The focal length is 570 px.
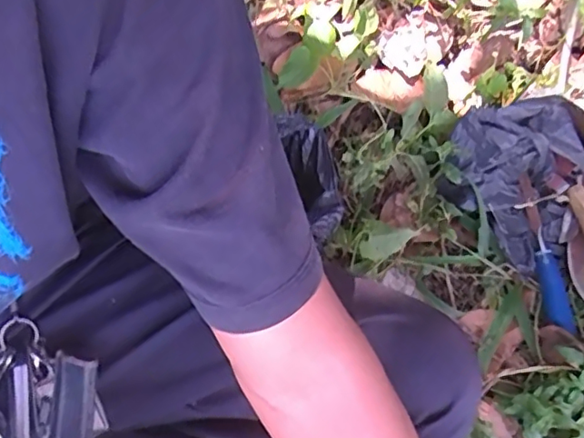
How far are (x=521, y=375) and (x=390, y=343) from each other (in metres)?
0.263

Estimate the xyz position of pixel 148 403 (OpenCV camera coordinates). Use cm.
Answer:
(-10.3, 13.4, 43.0)

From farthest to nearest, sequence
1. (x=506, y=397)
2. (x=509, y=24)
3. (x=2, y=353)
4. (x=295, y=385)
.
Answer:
(x=509, y=24) > (x=506, y=397) > (x=2, y=353) > (x=295, y=385)

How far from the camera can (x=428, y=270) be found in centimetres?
61.4

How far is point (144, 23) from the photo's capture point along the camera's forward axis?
224 millimetres

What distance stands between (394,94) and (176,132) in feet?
1.557

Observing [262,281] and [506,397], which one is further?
[506,397]

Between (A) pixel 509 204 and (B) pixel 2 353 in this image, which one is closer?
(B) pixel 2 353

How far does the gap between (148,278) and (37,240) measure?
12.3cm

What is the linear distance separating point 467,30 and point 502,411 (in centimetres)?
45.7

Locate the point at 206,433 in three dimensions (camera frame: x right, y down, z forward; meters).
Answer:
(-0.060, 0.152, 0.414)

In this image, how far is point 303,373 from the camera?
312mm

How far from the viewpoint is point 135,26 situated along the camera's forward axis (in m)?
0.224

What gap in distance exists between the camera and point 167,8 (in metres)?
0.227

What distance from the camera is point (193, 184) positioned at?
0.262m

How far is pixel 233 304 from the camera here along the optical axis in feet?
0.936

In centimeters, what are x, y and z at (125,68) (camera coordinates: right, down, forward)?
(-6.5, -6.0, 23.5)

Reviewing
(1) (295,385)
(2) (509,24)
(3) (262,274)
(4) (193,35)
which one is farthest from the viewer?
(2) (509,24)

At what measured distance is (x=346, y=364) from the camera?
1.043 feet

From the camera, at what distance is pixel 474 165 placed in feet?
1.902

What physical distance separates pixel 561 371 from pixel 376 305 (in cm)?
26.5

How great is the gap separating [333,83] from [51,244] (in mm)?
416

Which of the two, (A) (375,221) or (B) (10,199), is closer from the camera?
(B) (10,199)
